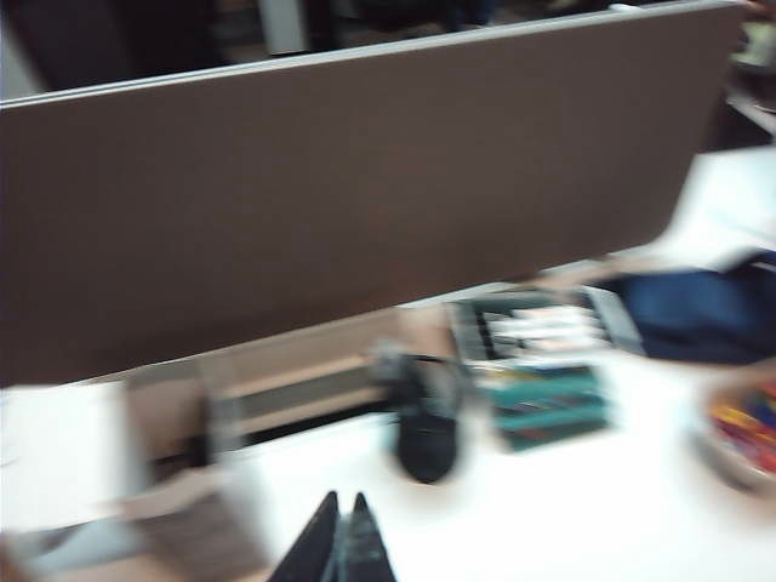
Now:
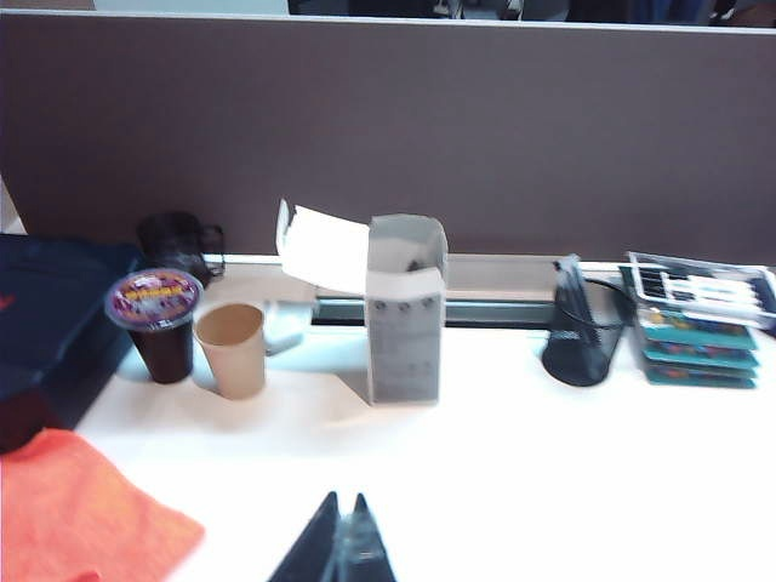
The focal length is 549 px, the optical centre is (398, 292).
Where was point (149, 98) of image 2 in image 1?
out of view
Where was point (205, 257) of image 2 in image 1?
out of view
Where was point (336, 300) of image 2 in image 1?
hidden
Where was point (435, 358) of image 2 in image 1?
[249, 534]
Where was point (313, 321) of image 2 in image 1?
hidden
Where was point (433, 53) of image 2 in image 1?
[155, 128]
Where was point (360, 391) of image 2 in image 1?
[175, 571]
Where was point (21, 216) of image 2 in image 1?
out of view
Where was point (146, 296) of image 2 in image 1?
out of view
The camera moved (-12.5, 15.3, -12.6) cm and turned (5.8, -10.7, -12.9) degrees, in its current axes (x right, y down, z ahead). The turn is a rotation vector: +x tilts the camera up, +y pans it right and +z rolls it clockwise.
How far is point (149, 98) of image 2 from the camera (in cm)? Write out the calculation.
Match in image 1: out of view, so can't triangulate
Estimated depth ≈ 67.0 cm
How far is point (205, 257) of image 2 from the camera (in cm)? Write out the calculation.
Match in image 1: out of view, so can't triangulate
Estimated depth ≈ 81.9 cm
